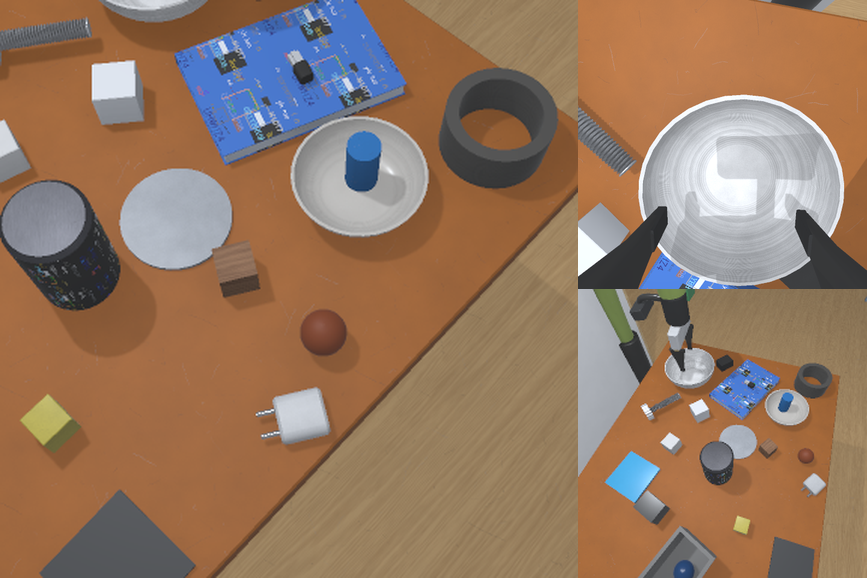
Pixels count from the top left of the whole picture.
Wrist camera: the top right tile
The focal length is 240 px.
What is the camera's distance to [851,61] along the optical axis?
8.15 inches

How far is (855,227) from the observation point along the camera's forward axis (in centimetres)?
24.2

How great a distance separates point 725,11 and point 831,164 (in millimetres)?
151

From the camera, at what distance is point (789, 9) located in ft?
0.65

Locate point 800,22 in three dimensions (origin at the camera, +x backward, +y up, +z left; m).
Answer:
(-0.201, 0.103, -0.067)

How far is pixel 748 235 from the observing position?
228 mm

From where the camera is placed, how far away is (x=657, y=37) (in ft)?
0.68

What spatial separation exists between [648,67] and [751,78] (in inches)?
3.58

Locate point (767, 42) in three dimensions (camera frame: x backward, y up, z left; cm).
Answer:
(-20.5, 8.8, -3.9)

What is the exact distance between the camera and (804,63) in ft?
0.68

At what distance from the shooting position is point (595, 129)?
19.8 cm

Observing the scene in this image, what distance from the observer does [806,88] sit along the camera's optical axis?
0.699 feet

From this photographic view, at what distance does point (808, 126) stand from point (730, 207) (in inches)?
4.43

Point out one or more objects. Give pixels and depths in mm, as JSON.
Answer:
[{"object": "bowl", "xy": [740, 188], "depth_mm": 231}, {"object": "cube", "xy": [587, 241], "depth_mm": 205}]

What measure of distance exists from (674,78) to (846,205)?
0.21 m
